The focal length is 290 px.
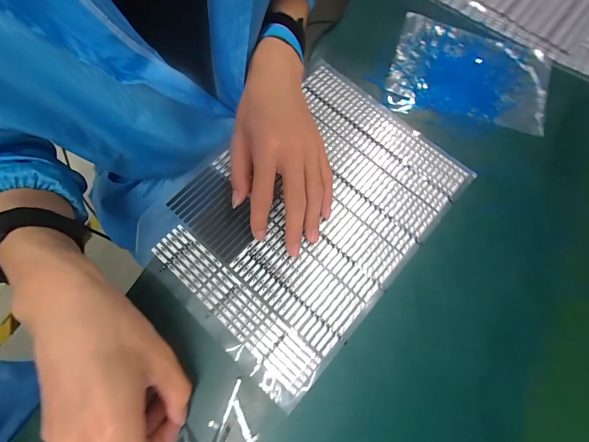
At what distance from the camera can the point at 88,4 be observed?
0.589ft

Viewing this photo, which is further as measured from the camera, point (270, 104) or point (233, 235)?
point (233, 235)

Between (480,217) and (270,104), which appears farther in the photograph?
(480,217)

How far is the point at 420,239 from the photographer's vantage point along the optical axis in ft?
0.975

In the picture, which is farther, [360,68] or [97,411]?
[360,68]

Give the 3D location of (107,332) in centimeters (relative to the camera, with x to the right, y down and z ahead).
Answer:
(-12.3, 7.3, 19.1)

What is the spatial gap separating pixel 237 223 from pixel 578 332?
1.633ft

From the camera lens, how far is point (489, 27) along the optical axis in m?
0.398

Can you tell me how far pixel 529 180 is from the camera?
372 millimetres

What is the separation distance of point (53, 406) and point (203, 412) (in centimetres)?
11.0

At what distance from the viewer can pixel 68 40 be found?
19.6 centimetres

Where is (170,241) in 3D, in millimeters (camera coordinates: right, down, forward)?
(-121, 21, 283)

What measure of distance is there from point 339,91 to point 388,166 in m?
0.112

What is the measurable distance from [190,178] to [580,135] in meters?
0.492

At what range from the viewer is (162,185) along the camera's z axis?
1.368ft

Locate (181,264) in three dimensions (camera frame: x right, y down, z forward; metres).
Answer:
(-0.108, 0.041, 0.278)

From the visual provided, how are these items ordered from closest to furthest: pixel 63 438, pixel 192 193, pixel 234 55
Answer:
pixel 63 438 < pixel 234 55 < pixel 192 193

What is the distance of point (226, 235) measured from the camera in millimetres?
291

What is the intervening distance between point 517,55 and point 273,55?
0.336 m

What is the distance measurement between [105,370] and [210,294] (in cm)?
10.1

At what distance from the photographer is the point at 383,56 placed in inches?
14.64

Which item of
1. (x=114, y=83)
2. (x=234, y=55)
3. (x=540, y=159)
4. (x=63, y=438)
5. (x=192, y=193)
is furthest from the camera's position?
(x=540, y=159)

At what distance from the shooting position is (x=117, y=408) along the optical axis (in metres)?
0.179
